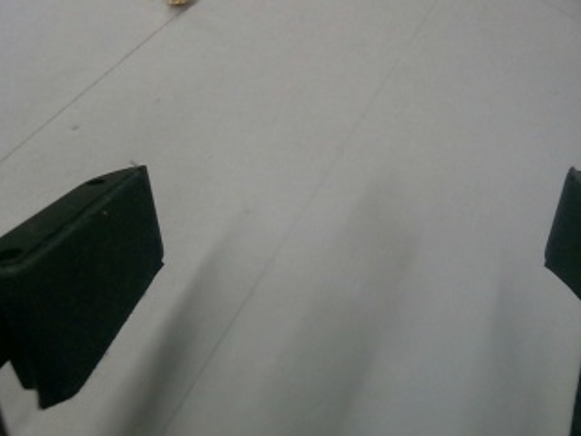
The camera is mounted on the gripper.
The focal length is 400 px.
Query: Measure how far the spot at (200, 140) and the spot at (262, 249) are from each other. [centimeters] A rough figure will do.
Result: My estimate is 5 cm.
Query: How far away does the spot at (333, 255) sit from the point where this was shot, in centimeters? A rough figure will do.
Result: It's about 14 cm away.
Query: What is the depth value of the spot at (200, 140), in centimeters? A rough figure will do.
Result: Maybe 15 cm.
